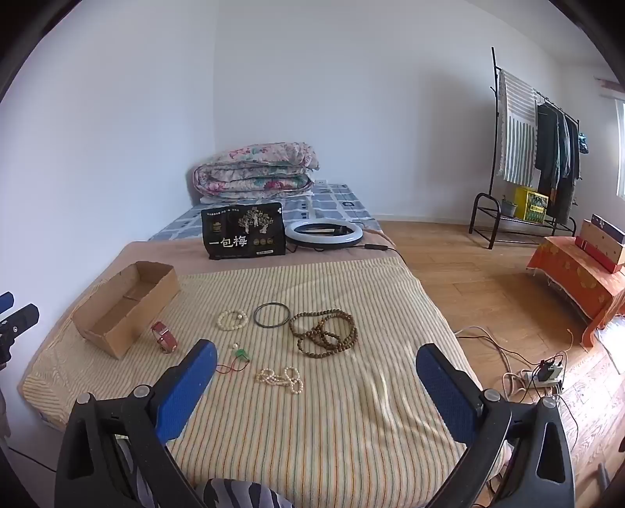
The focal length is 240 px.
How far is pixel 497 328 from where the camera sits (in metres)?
0.815

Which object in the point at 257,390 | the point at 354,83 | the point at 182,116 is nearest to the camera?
the point at 257,390

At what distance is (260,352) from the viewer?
0.375 m

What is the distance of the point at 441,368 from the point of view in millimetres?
79

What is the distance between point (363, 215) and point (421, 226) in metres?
1.083

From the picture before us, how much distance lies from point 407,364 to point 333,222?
2.078ft

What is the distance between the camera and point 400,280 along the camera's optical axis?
543 mm

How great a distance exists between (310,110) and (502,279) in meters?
1.760

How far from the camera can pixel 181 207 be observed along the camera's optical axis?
3.933 ft

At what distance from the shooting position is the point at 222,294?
511 mm

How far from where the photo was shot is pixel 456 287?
3.605 ft

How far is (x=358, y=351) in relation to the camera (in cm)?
37.5

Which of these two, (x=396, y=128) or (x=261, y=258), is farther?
(x=396, y=128)

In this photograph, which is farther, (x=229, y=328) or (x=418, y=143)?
(x=418, y=143)

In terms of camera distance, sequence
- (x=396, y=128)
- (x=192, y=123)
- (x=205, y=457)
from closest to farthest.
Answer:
(x=205, y=457)
(x=192, y=123)
(x=396, y=128)

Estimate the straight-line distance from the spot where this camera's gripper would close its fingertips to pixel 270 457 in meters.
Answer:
0.214

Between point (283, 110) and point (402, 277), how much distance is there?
1592 mm

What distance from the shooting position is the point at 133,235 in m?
0.796

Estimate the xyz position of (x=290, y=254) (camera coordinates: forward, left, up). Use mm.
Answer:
(686, 66, 48)

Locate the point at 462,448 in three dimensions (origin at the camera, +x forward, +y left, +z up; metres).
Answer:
(0.203, -0.193, -0.230)

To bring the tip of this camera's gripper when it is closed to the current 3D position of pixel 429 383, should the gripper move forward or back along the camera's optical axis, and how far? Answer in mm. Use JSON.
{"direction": "back", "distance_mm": 43}

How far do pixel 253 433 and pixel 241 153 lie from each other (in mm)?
1351

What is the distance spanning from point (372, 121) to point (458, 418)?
195.0cm

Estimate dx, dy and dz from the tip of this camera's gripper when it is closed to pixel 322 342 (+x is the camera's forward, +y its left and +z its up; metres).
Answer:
(0.261, -0.012, -0.082)

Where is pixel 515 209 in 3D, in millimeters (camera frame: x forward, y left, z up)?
(1446, -1702, 521)

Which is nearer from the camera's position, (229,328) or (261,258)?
(229,328)

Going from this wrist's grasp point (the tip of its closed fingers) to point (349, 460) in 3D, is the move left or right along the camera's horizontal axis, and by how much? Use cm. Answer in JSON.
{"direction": "right", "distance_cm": 4.1}
